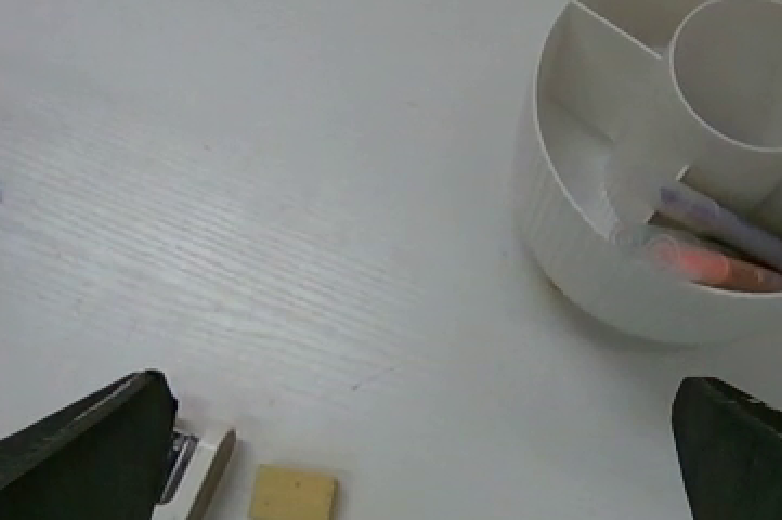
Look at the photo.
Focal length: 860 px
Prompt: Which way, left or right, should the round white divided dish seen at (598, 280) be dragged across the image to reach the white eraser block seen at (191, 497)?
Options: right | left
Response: left

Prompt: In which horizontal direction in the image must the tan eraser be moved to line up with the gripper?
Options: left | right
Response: right

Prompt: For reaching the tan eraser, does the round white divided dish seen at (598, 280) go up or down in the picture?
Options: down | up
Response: down

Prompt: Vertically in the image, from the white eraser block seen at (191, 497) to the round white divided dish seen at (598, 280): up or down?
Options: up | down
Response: up

